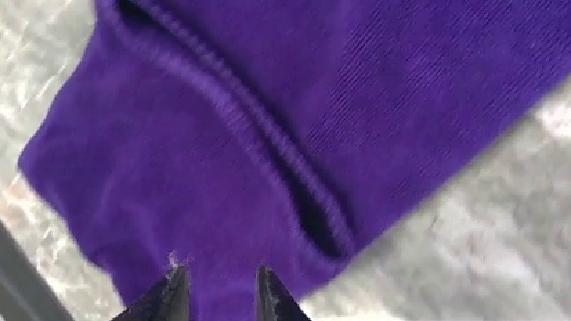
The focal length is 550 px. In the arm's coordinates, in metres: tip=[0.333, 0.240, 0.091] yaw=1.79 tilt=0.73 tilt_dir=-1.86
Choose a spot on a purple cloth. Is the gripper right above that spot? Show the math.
Purple cloth: at (306, 51)
Where the gripper would land: (344, 187)
Gap right in the image ≈ -0.020 m
Gap up in the image ≈ 0.045 m
Image right, in the arm's axes = (cos(yaw), sin(yaw)) = (cos(1.79), sin(1.79)) = (-0.217, 0.976)
Image up, in the arm's axes = (-sin(yaw), cos(yaw)) = (-0.976, -0.217)
Move = gap right * image right + gap up * image up = -0.020 * (-0.217, 0.976) + 0.045 * (-0.976, -0.217) = (-0.040, -0.029) m
New position = tip + move = (0.333, 0.240) + (-0.040, -0.029) = (0.293, 0.211) m
Distance to move = sqrt((-0.040)^2 + (-0.029)^2) = 0.049 m
Lined up (within 0.02 m)? 0.049 >= 0.02, so no
